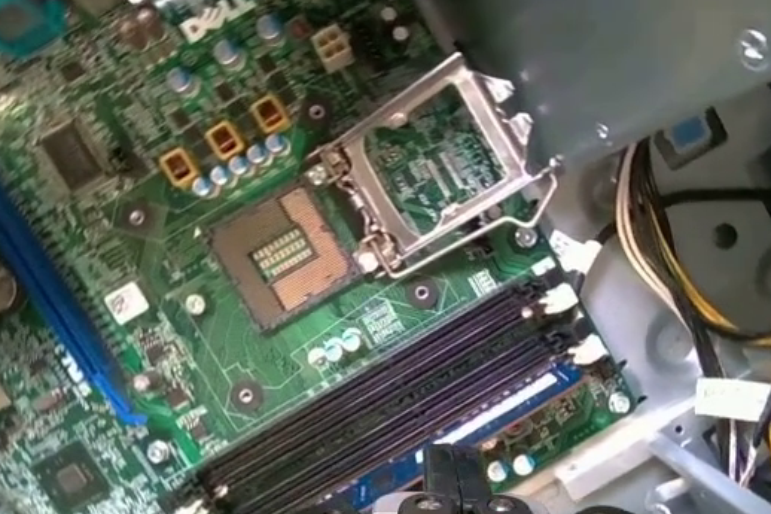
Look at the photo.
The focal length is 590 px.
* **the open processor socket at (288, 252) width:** 1.5 inches
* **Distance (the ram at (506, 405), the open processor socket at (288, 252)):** 3.7 inches
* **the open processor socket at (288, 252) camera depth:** 8.4 inches
